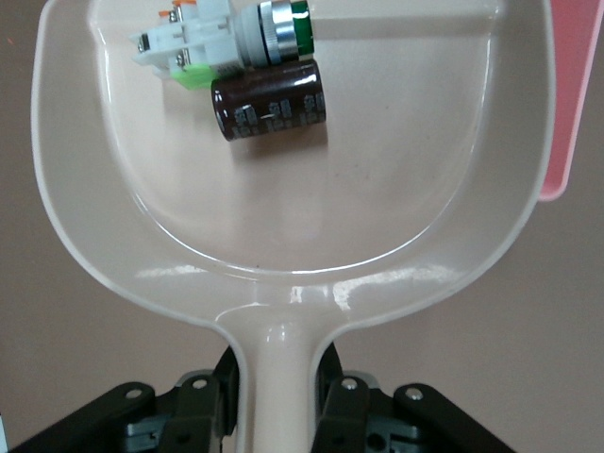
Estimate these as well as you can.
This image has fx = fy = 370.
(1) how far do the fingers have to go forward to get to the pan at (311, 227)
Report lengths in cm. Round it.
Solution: 5cm
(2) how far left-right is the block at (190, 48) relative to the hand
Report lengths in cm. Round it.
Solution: Left by 5cm
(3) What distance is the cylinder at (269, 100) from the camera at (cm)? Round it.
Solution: 18cm
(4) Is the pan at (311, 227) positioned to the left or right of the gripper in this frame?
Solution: Right
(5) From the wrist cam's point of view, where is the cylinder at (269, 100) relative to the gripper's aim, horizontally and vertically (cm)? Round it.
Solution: Left by 1cm, up by 12cm
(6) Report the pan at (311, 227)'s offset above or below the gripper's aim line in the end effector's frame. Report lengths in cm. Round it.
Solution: Up by 6cm
